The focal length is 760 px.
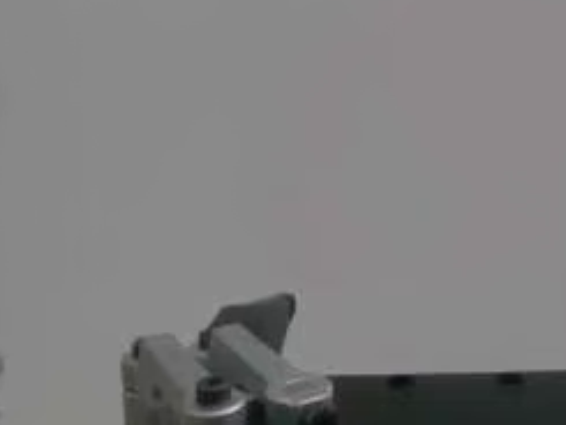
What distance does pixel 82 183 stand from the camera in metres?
0.60

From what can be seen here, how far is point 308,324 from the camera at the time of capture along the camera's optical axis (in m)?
0.59

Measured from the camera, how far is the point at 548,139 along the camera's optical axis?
0.57m

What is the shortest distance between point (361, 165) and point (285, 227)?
0.245 ft

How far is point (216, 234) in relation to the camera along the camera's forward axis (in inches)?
23.51

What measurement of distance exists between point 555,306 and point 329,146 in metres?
0.22

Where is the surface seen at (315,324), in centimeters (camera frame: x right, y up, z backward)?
(2.7, -8.4, -59.4)

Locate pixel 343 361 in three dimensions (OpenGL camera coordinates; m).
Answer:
(0.048, -0.113, -0.594)

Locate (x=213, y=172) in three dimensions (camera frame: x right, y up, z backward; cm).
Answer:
(-5.0, 3.1, -59.4)

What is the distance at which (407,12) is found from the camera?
22.59 inches

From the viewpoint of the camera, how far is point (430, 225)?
58.2 cm

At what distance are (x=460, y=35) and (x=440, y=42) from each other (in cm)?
1.7

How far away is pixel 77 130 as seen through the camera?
60.2 cm

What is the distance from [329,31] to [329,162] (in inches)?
3.98

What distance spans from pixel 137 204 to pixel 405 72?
0.740ft

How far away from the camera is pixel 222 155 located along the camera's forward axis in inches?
23.34

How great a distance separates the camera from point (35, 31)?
59.9cm

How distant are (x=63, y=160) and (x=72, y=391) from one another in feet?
0.56
